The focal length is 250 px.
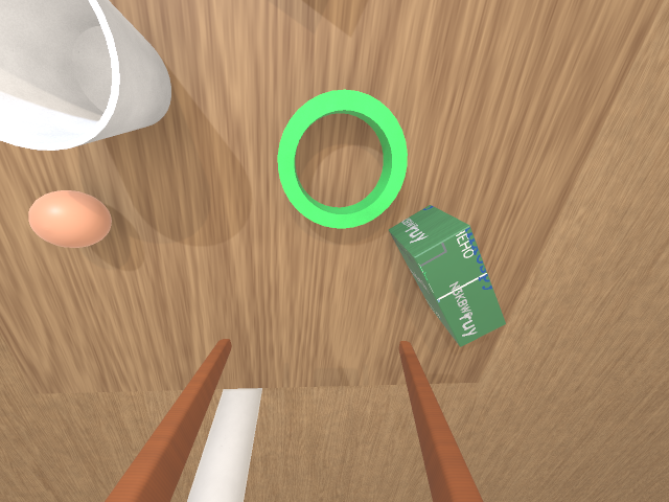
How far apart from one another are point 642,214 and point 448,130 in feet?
4.880

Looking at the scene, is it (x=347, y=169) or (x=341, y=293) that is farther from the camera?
(x=341, y=293)

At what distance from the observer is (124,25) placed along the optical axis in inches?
4.85

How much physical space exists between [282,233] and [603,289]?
1.697m

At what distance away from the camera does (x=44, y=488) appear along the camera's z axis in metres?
1.365

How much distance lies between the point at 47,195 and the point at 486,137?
34.1 centimetres

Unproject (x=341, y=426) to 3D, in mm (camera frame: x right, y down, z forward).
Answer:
(39, 1012, 1429)

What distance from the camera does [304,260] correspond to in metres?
0.246

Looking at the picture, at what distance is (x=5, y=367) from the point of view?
1.020 m

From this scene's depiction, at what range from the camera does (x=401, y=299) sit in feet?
0.915

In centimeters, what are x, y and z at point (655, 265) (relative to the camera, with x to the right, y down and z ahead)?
(154.2, 6.8, 118.6)

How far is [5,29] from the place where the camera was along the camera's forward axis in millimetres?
130

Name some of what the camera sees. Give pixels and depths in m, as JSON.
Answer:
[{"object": "box", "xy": [450, 272], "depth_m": 0.193}, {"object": "ball", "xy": [69, 219], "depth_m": 0.171}, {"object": "cup", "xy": [75, 74], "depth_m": 0.166}]

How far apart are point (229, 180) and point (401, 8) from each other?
0.179 meters

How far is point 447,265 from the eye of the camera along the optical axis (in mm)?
190

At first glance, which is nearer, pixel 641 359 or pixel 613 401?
pixel 641 359

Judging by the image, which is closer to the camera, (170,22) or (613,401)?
(170,22)

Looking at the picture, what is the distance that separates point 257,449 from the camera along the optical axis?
56.31 inches
